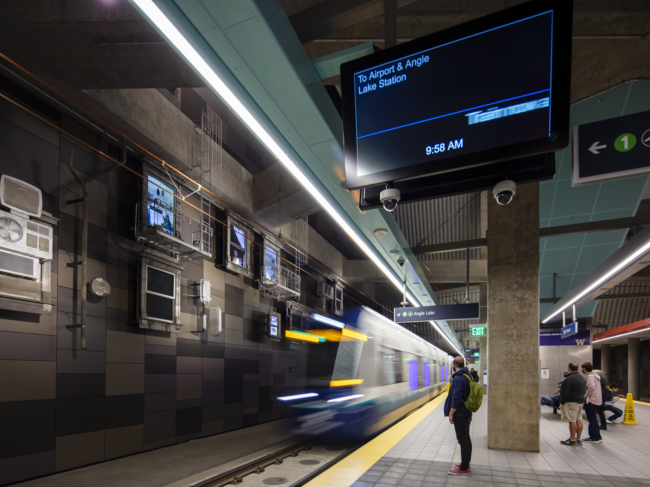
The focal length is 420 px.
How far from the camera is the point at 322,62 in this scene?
374 centimetres

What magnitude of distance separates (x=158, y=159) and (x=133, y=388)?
14.4ft

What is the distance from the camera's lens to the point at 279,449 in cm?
746

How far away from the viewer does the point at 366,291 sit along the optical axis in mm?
21863

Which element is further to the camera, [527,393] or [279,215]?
[279,215]

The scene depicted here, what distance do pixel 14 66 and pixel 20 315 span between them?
3456 millimetres

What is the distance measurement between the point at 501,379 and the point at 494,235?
8.16ft

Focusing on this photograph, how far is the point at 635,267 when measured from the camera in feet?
23.2

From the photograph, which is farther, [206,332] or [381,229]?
[206,332]

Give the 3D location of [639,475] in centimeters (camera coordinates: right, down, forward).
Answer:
(418, 309, 554)

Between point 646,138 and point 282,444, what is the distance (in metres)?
7.73

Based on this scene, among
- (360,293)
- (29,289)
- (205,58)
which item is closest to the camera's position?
(205,58)

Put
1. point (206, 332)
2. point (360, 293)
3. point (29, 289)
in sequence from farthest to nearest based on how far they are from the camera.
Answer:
point (360, 293), point (206, 332), point (29, 289)

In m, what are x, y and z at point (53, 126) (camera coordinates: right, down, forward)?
(-4.22, -1.82, 6.69)

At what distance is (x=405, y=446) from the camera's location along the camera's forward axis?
7.28 m

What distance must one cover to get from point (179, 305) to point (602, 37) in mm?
8455

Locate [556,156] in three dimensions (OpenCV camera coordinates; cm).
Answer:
(534, -201, 964)

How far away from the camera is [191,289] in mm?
9595

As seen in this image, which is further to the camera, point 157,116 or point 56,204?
point 157,116

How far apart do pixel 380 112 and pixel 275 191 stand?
26.5 ft

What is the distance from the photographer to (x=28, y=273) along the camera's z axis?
5900 millimetres

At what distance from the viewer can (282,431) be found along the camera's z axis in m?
10.3

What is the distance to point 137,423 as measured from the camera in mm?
7658
